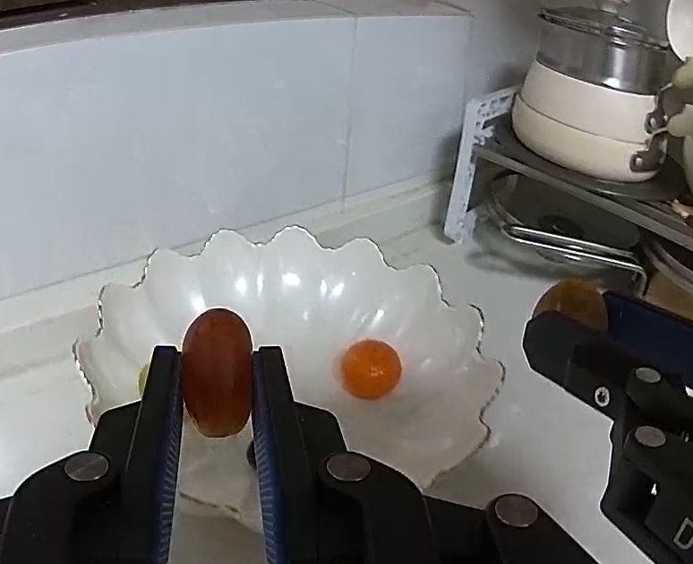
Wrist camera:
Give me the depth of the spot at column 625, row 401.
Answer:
4.5 in
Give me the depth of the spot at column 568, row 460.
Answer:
15.2 in
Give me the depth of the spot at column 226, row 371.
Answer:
4.6 in
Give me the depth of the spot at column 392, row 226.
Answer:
24.3 in
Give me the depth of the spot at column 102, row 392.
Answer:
12.7 in
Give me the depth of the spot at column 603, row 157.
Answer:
18.6 in
